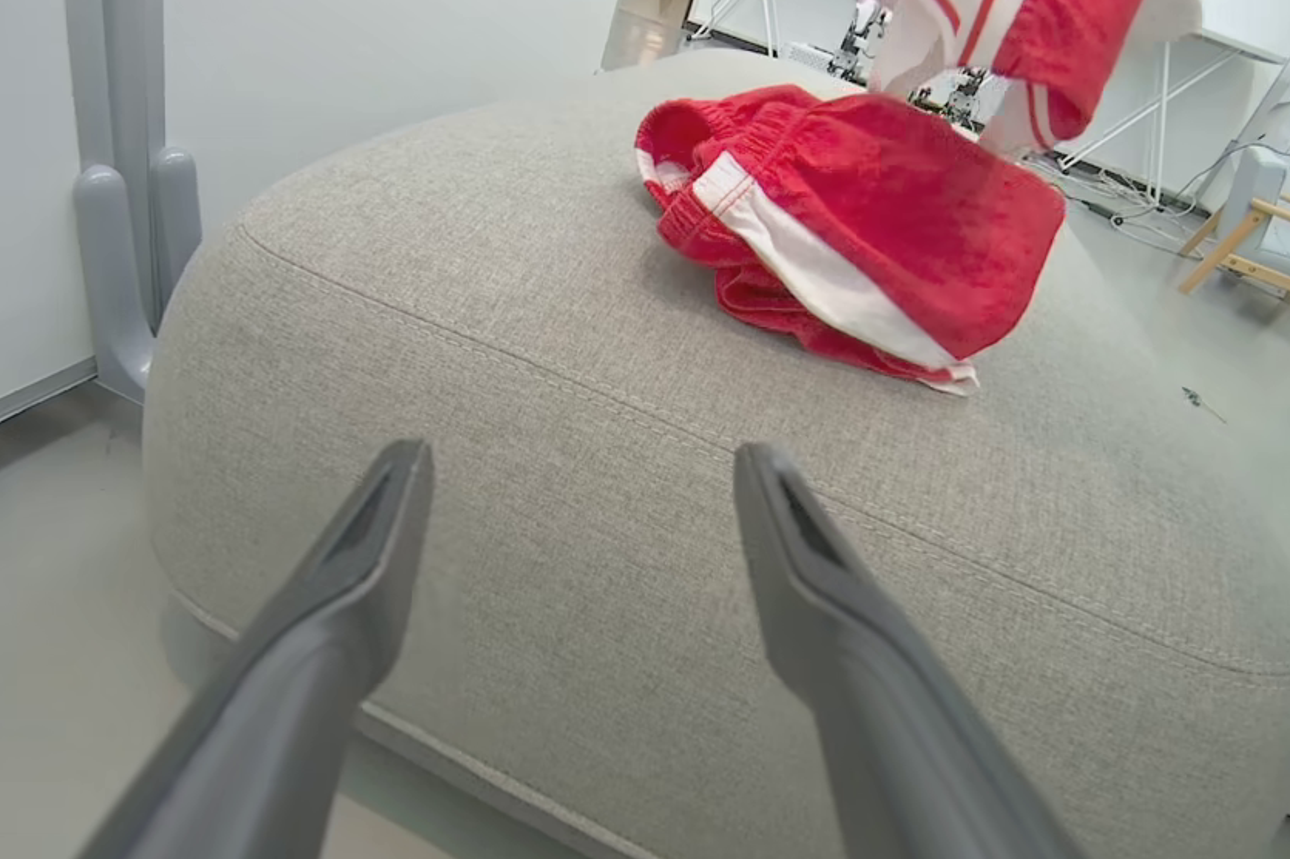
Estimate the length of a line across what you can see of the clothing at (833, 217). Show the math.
Physical size ≈ 20.1 cm
Edge pixels: (638, 135), (1028, 299)
Size in the image = √((1028 - 638)² + (299 - 135)²) = 423 px
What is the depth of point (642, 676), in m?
0.310
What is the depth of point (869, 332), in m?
0.306
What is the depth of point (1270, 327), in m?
2.175
